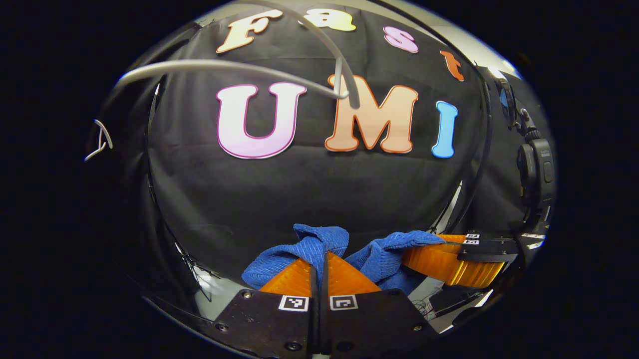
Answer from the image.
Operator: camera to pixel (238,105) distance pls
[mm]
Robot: Looks like 405 mm.
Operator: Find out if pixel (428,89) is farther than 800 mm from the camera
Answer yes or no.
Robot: No
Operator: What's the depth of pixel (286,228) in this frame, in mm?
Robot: Depth: 558 mm.
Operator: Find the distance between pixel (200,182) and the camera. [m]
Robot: Estimated at 0.451 m.
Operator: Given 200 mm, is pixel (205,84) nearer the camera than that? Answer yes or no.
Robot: No
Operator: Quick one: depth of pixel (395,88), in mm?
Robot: 416 mm or so.
